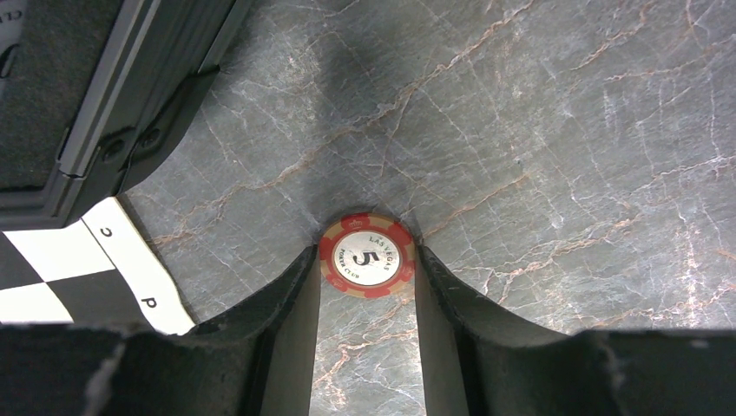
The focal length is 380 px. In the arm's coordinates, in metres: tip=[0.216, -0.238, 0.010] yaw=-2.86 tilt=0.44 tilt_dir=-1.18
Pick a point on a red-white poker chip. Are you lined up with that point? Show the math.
Red-white poker chip: pixel (366, 243)
Spot straight below the gripper: (368, 256)
Error right in the picture ≈ 0.000 m
Error up in the picture ≈ 0.006 m
Picture right, in the arm's axes = (cos(yaw), sin(yaw)) = (cos(-2.86), sin(-2.86)) = (-0.961, -0.278)
Picture up, in the arm's axes = (-sin(yaw), cos(yaw)) = (0.278, -0.961)
Move = error right × picture right + error up × picture up = 0.000 × (-0.961, -0.278) + 0.006 × (0.278, -0.961) = (0.002, -0.006) m
Goal = tip + move = (0.216, -0.238) + (0.002, -0.006) = (0.218, -0.244) m
Length of the move = √(0.002² + (-0.006)²) = 0.006 m
Lined up (within 0.02 m)? 0.006 < 0.02, so yes
